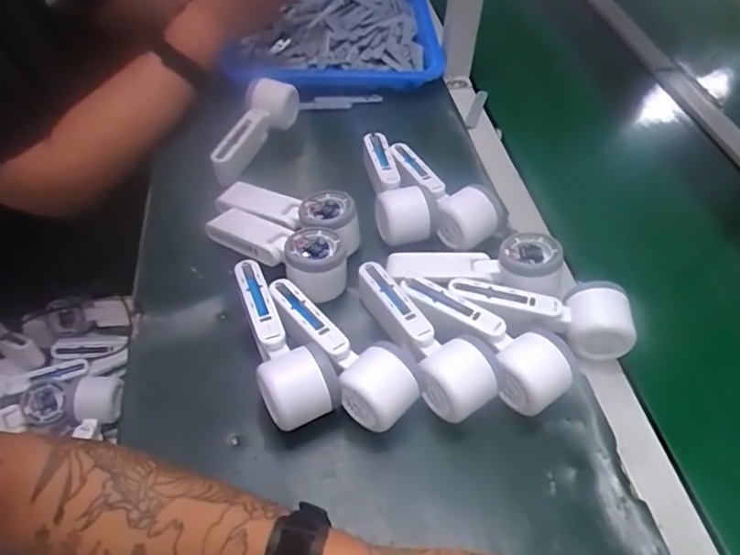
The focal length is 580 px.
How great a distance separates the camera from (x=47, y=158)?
661mm

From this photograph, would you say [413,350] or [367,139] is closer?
[413,350]

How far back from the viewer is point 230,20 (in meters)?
0.74

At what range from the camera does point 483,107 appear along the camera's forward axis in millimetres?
789

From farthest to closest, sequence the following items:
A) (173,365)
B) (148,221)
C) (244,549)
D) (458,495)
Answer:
(148,221) > (173,365) > (458,495) > (244,549)

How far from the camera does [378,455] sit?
47.5 cm

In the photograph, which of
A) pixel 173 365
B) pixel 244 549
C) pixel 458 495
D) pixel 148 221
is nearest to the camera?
pixel 244 549

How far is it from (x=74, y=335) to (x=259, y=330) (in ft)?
1.52

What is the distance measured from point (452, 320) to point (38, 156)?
1.616 feet

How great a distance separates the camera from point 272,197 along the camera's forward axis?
0.63 m

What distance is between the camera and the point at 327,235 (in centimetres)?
56.1

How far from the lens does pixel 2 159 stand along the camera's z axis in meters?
0.61

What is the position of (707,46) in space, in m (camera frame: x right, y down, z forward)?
(0.945, -0.648, 1.638)

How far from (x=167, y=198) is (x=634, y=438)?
51.4cm

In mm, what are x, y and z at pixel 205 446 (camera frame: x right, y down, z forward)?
(-136, 140, 483)

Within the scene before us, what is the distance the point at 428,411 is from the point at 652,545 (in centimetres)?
19.1

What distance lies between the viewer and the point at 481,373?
0.48 metres

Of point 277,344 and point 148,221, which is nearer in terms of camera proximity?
point 277,344

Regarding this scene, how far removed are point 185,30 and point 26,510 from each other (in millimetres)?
608

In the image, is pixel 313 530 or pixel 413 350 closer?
pixel 313 530

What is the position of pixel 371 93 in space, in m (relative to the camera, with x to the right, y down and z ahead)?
(0.002, -0.247, 0.786)

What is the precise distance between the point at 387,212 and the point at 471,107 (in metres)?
0.26

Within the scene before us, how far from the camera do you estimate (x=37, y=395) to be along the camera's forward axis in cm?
72.0
